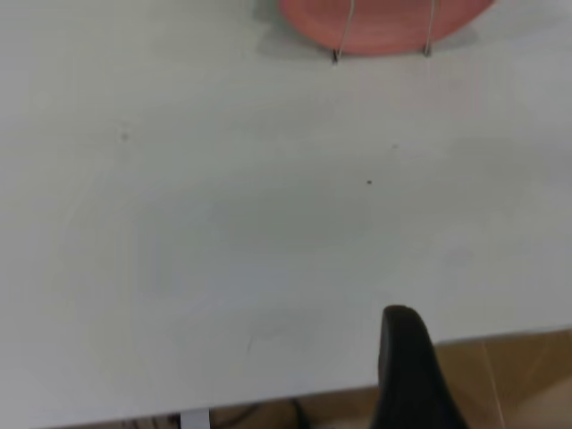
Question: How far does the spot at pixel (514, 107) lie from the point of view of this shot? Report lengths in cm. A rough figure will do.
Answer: 48 centimetres

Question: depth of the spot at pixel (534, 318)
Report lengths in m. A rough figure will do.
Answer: 0.42 metres

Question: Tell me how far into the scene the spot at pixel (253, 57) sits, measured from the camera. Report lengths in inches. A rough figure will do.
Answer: 20 inches

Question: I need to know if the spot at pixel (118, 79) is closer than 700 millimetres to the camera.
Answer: yep

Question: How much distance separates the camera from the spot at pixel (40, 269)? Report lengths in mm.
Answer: 438 millimetres

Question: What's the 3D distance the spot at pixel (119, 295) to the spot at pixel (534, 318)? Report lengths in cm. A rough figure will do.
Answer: 32 centimetres

